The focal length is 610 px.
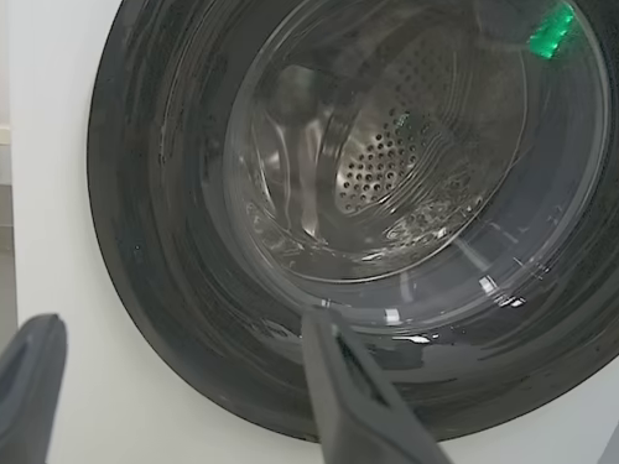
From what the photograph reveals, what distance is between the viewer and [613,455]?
913 millimetres

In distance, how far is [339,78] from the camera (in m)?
0.453

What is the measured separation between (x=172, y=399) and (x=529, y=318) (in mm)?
290

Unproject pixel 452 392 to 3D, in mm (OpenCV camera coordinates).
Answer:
(110, 127, 518)

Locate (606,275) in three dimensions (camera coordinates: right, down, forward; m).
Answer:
(0.221, 0.032, 0.511)

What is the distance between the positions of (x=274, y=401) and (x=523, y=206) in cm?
25.8

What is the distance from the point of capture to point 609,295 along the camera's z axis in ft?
1.690

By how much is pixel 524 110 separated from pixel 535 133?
0.021m

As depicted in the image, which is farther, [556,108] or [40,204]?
[556,108]

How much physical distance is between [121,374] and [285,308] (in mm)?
139

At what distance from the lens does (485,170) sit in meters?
0.525

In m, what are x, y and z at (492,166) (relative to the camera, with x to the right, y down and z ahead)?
(0.142, -0.053, 0.523)

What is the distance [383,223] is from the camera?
1.724 feet

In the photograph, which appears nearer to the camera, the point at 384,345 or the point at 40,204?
the point at 40,204

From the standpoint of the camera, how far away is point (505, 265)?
0.541m

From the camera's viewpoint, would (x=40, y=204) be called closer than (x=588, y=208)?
Yes

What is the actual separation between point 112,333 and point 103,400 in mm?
65

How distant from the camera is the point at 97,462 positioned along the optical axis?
0.507 meters

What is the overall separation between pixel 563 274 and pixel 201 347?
28.5 cm

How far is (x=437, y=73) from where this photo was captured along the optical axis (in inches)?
18.61

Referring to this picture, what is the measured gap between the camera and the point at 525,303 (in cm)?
52.2
